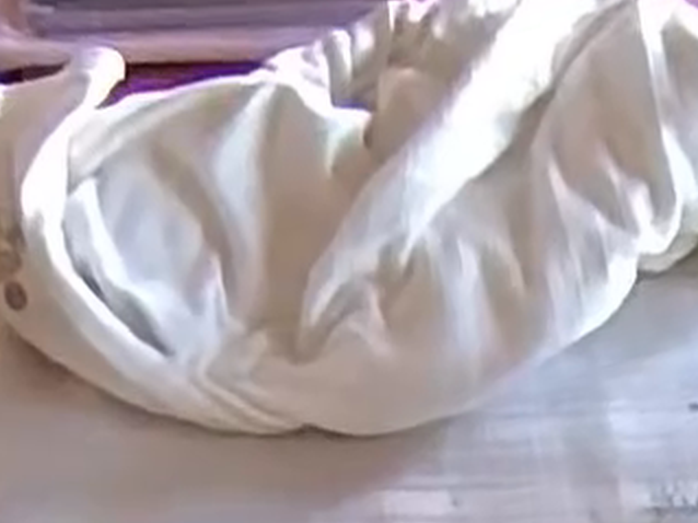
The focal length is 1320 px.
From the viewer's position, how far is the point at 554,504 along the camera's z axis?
0.365 m

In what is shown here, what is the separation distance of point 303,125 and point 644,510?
14.8 cm

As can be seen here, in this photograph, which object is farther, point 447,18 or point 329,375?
point 447,18

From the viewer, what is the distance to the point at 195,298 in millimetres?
392

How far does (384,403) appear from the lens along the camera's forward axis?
38.0 centimetres

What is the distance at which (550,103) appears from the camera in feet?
1.332

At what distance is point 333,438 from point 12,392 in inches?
3.92

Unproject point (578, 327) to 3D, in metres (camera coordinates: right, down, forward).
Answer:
(0.065, 0.019, 0.385)

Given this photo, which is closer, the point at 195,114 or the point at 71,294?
the point at 71,294

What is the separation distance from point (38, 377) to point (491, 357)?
135 mm

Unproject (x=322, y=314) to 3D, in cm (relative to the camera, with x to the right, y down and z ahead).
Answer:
(-0.8, 1.6, 38.9)

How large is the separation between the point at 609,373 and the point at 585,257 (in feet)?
0.125

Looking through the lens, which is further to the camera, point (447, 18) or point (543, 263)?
point (447, 18)

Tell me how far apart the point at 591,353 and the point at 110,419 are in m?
0.143

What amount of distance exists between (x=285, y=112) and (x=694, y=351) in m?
0.143

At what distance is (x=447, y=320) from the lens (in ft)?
1.269

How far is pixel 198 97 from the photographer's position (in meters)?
0.427

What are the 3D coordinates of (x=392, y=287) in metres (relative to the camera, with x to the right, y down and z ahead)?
(0.012, 0.008, 0.387)

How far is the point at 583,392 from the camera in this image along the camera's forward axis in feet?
1.288

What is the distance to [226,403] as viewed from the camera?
376mm

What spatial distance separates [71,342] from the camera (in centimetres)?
38.2
